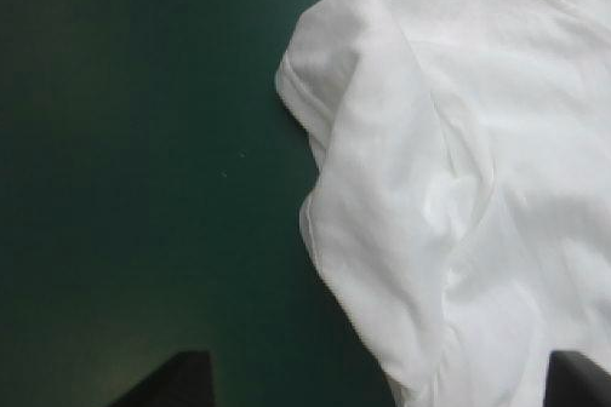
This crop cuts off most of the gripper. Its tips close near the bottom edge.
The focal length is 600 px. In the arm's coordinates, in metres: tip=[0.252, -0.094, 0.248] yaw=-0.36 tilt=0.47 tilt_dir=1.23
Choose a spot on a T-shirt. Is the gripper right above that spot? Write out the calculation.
T-shirt: at (542, 144)
Spot straight below the gripper: (386, 344)
Gap right in the picture ≈ 0.082 m
Gap up in the picture ≈ 0.096 m
Picture right, in the arm's axes = (cos(yaw), sin(yaw)) = (cos(-0.36), sin(-0.36)) = (0.936, -0.352)
Picture up, in the arm's axes = (-sin(yaw), cos(yaw)) = (0.352, 0.936)
Move = gap right · picture right + gap up · picture up = 0.082 · (0.936, -0.352) + 0.096 · (0.352, 0.936) = (0.111, 0.061) m
New position = tip + move = (0.252, -0.094) + (0.111, 0.061) = (0.363, -0.033) m
Length of the move = √(0.111² + 0.061²) = 0.127 m
Lined up (within 0.02 m)? 0.127 ≥ 0.02, so no
